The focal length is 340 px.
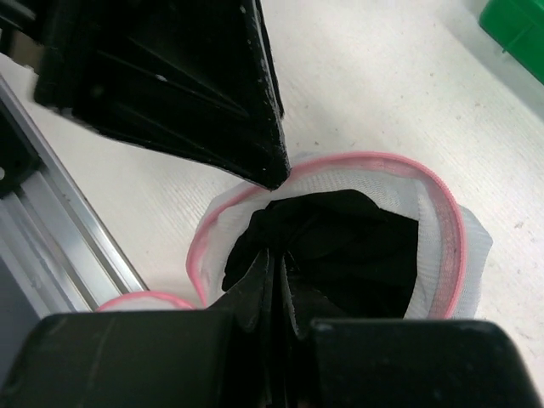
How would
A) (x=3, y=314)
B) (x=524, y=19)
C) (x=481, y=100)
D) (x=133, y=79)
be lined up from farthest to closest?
(x=3, y=314) > (x=481, y=100) > (x=524, y=19) > (x=133, y=79)

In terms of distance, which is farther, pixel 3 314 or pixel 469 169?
pixel 3 314

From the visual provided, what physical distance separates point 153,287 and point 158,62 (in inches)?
8.78

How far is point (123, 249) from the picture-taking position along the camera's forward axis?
0.28 meters

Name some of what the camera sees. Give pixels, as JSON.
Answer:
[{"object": "black fabric bra", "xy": [340, 239]}]

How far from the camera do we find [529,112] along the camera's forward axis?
10.44 inches

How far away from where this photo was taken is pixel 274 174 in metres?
0.14

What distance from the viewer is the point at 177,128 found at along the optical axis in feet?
0.38

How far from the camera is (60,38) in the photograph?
3.19 inches

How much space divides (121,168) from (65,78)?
22.1 centimetres

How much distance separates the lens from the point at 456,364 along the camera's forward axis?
0.03 m

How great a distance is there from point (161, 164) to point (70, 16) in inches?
8.49

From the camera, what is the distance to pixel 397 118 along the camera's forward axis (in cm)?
27.4

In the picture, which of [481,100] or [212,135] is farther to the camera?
[481,100]

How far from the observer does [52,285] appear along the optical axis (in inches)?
11.24

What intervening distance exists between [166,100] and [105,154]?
22.2 centimetres

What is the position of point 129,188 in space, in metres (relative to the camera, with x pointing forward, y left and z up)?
(0.290, 0.130, 0.018)

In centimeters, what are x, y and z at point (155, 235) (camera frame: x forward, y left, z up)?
(28.4, 10.4, -2.2)
